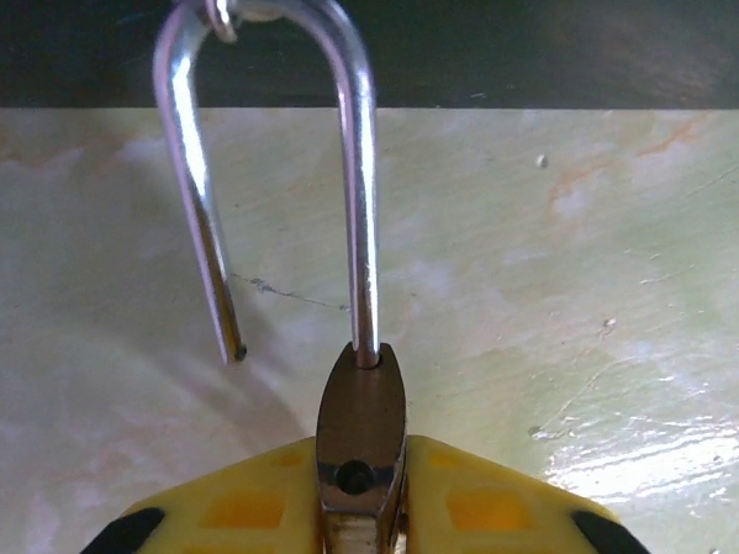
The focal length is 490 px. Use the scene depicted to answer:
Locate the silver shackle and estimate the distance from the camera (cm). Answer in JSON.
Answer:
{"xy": [359, 169], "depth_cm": 6.4}

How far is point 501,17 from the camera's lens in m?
0.099

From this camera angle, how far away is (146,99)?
0.352 ft

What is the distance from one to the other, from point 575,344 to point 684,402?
24 mm

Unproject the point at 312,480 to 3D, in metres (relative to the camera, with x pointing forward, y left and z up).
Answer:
(0.072, 0.008, -0.030)

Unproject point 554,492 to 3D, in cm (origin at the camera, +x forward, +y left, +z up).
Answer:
(6.9, -2.6, -3.1)

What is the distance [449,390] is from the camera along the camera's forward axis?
0.102 meters

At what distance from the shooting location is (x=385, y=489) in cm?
6.6

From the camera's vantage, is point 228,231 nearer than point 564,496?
No

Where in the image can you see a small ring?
(221, 11)

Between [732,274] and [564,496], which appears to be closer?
[564,496]

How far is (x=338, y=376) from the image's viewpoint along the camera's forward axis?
8.0cm

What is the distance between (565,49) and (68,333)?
12.5 centimetres

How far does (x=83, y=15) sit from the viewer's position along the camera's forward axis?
0.108 meters

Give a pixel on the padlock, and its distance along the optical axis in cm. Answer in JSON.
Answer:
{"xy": [365, 231], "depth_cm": 6.9}

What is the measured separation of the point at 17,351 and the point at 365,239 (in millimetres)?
95

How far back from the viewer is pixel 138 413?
0.358 feet

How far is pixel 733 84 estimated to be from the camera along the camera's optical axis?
0.314ft
